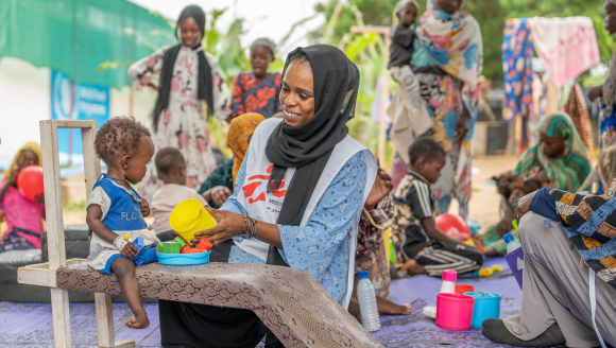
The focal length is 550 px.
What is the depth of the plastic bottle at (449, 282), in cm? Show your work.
Edges: (450, 269), (447, 292)
Physical span ≈ 14.7 cm
Span in the image = √((450 - 447)² + (292 - 269)²) = 23 px
Distance from the camera = focal length × physical span / span in the image = 550 × 14.7 / 23 = 351.5 cm
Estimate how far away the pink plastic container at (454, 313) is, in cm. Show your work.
Edges: (436, 310), (473, 310)
Physical span ≈ 21.1 cm
Span in the image = 473 - 436 = 37 px
Distance from the camera = focal length × physical span / span in the image = 550 × 21.1 / 37 = 313.6 cm
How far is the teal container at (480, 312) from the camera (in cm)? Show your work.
Edges: (479, 291), (479, 328)
Physical span ≈ 21.3 cm
Span in the image = 328 - 291 = 37 px
Distance from the camera = focal length × physical span / span in the image = 550 × 21.3 / 37 = 316.6 cm
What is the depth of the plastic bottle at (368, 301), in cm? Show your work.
Edges: (362, 270), (372, 331)
Physical span ≈ 35.4 cm
Span in the image = √((372 - 362)² + (331 - 270)²) = 62 px
Distance from the camera = focal length × physical span / span in the image = 550 × 35.4 / 62 = 314.0 cm
